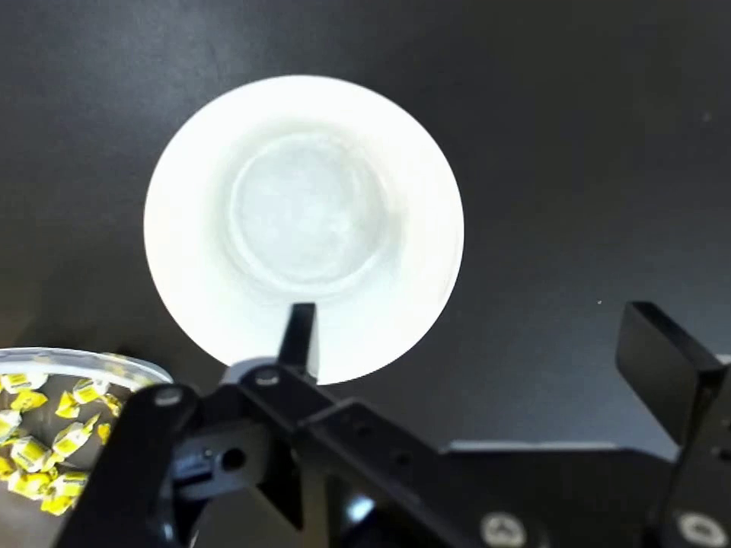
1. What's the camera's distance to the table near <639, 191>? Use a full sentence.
The z-distance from the camera to the table near <639, 191> is 373 mm.
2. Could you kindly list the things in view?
There is a white bowl, a clear container, yellow-wrapped candies, a black gripper and a dark surface.
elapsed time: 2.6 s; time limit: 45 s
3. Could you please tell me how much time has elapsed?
2.6 s
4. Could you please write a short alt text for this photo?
A black robotic gripper hovers over a dark surface with an empty white bowl and a clear container of yellow-wrapped candies.
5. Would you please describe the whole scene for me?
The view looks down on a dark surface with an empty, round white bowl on it. At the lower left is a clear container holding pieces that look like candies in yellow and white wrappers. Parts of a black gripper reach in along the bottom and right side.
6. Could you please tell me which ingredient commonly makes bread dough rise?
Yeast
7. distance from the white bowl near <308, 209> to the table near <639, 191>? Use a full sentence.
The Euclidean distance from the white bowl near <308, 209> to the table near <639, 191> measures 221 mm.
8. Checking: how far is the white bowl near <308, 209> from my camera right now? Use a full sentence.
The range from the camera to the white bowl near <308, 209> is 357 mm.
